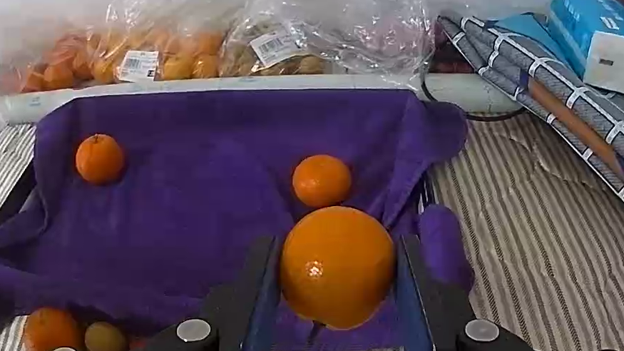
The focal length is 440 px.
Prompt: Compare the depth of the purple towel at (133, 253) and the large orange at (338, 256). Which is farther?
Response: The purple towel.

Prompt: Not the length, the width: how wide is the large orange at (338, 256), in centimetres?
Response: 2.8 centimeters.

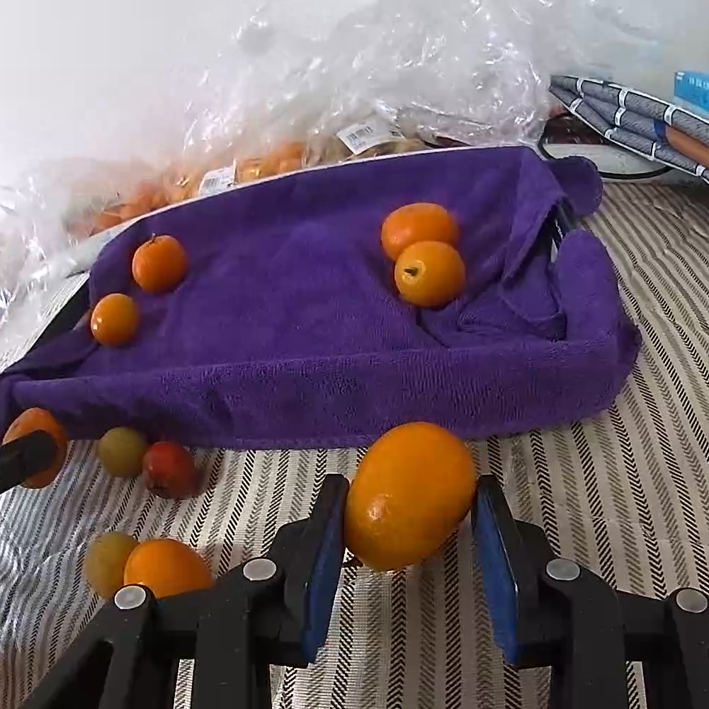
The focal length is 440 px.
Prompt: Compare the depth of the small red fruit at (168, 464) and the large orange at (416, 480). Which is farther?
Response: The small red fruit.

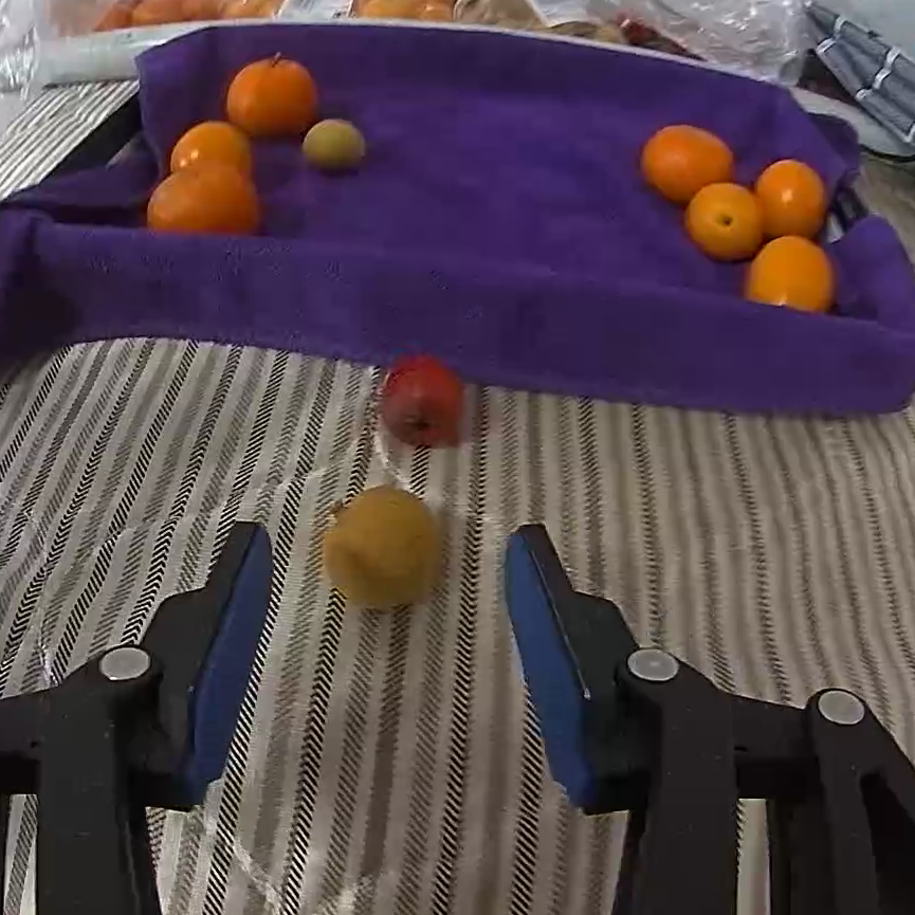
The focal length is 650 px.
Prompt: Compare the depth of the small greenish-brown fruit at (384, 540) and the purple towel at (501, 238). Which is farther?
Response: The purple towel.

